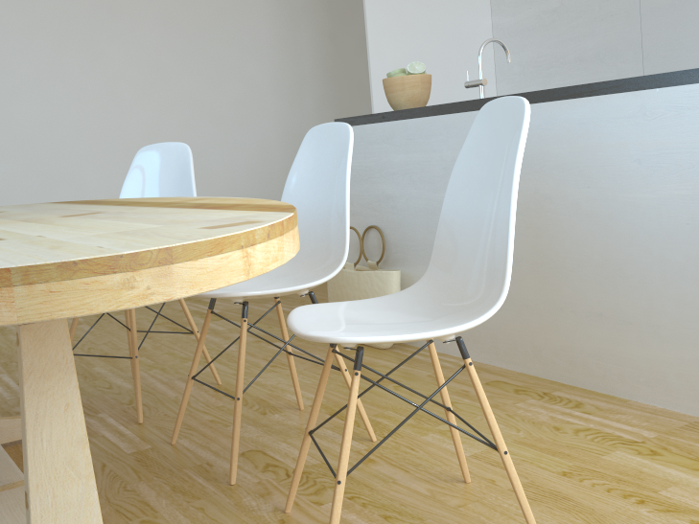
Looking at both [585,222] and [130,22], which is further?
[130,22]

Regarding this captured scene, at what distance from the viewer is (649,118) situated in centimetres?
239

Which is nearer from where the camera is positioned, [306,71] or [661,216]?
[661,216]

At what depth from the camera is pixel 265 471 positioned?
7.35ft

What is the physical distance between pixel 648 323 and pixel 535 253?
46 centimetres

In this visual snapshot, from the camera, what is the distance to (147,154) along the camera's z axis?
3174 mm

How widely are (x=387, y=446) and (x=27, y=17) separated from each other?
156 inches

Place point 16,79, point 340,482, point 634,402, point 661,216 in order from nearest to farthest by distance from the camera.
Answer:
1. point 340,482
2. point 661,216
3. point 634,402
4. point 16,79

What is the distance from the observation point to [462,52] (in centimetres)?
522

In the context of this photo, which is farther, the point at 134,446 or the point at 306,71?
the point at 306,71

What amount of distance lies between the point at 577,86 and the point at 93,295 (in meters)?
1.97

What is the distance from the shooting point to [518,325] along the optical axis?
9.67 ft

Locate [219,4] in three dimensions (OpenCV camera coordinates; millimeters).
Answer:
(-900, -1782, 5753)

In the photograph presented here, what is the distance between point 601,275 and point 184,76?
150 inches

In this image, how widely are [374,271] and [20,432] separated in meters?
1.45

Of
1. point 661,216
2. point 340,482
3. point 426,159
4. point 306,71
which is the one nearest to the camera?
point 340,482

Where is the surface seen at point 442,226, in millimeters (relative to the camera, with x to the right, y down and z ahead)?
(214, -82, 1966)

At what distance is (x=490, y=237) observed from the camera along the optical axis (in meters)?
1.76

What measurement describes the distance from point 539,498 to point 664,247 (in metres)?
0.86

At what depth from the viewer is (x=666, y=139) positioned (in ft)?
7.71

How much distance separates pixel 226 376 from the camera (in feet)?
10.5

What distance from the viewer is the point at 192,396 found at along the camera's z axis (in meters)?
2.99

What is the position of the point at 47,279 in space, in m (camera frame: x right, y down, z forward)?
(-0.34, 0.02, 0.95)
